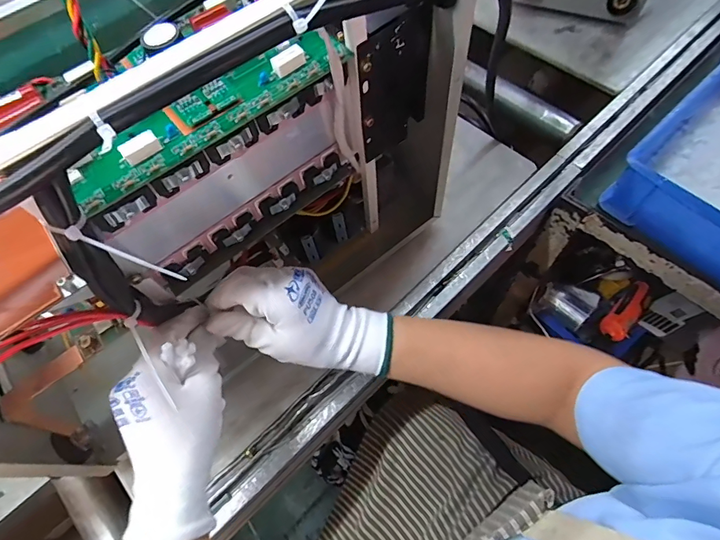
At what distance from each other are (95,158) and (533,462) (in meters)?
0.60

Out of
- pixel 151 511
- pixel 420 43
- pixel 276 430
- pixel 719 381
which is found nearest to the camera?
pixel 151 511

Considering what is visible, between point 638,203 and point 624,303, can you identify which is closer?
point 638,203

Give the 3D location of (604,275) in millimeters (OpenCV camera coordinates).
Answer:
(479, 11, 809)

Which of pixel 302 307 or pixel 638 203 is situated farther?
pixel 638 203

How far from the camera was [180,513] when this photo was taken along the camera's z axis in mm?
268

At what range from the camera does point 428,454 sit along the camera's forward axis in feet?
1.79

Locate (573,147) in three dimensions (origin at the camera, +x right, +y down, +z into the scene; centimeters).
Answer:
(29.2, -16.8, 56.3)

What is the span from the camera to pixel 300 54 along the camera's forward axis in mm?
276

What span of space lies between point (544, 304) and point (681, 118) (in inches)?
14.63

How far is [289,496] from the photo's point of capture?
107.2 centimetres

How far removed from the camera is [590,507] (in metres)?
0.28

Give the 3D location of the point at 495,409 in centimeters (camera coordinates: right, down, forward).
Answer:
(12.0, 12.4, 36.6)

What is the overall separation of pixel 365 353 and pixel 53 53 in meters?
0.78

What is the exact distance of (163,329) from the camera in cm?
30.9

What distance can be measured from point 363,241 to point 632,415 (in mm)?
319

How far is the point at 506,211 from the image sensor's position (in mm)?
521

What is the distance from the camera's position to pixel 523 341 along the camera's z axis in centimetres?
35.4

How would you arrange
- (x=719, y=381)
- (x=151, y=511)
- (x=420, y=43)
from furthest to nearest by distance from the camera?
(x=719, y=381) → (x=420, y=43) → (x=151, y=511)

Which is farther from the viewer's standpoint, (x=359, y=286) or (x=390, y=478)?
(x=390, y=478)

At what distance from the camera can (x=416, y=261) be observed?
49.2 centimetres

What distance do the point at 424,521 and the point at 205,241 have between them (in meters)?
0.44

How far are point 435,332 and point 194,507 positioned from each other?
226mm
